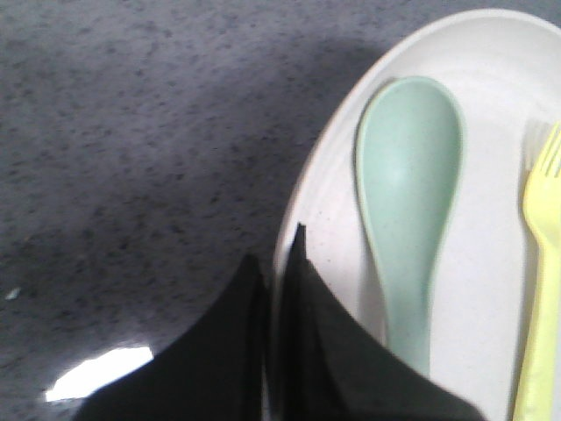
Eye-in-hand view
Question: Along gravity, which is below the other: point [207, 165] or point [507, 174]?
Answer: point [207, 165]

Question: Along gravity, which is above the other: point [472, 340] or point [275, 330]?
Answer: point [275, 330]

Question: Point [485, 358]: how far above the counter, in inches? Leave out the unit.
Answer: 2.4

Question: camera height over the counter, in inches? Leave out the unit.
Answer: 8.1

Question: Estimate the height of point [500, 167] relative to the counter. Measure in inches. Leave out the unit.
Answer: 2.7

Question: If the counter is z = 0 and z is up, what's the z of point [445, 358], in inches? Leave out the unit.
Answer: 2.3

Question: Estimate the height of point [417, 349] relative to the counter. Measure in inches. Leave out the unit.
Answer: 2.5

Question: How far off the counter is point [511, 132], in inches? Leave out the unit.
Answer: 2.8

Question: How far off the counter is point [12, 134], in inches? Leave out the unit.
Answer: 0.0

